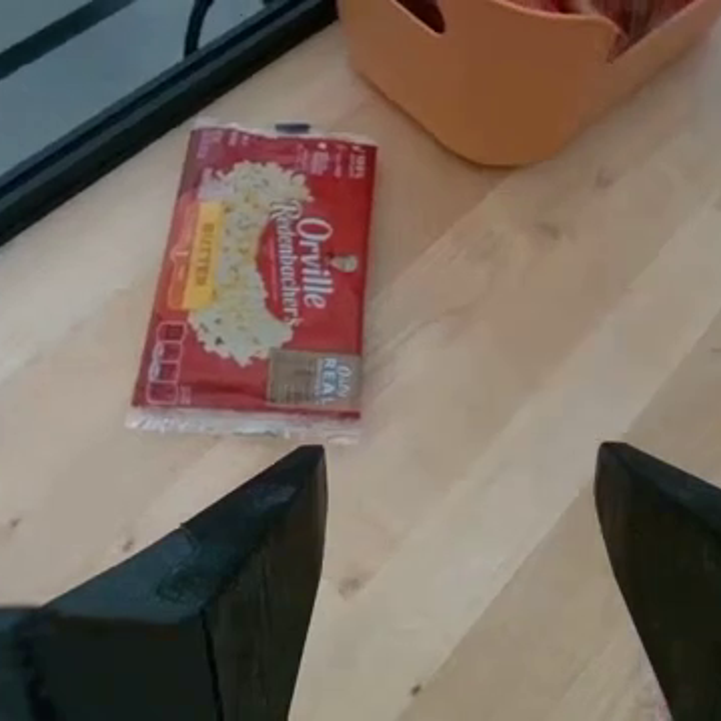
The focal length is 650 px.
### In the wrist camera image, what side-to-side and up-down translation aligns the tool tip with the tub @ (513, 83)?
Right 1.6 in, up 3.1 in

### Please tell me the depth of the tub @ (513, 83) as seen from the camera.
12.2 in

